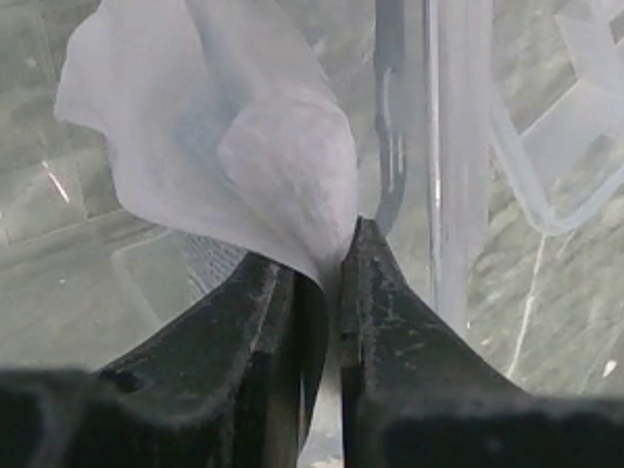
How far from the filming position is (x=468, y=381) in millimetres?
77

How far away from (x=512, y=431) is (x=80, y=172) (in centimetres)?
21.7

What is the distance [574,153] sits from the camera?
342 millimetres

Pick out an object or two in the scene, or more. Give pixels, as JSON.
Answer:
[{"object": "white wad", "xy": [190, 97]}]

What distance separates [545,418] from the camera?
33 mm

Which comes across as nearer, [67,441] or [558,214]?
[67,441]

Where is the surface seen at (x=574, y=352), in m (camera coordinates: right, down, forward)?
(0.133, 0.059, 0.413)

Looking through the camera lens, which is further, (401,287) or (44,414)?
(401,287)

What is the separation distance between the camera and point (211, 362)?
0.274 ft

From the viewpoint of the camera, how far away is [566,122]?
33.1 cm

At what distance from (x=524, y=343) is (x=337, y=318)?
311 mm

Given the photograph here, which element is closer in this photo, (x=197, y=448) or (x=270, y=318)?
(x=197, y=448)

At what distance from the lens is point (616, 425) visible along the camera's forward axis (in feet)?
0.11

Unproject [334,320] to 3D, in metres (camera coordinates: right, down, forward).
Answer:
(0.003, 0.010, 0.095)

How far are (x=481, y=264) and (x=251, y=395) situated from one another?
28.2 cm

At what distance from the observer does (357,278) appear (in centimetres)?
10.8

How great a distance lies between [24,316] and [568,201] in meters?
0.23

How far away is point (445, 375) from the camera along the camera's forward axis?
7.8 cm
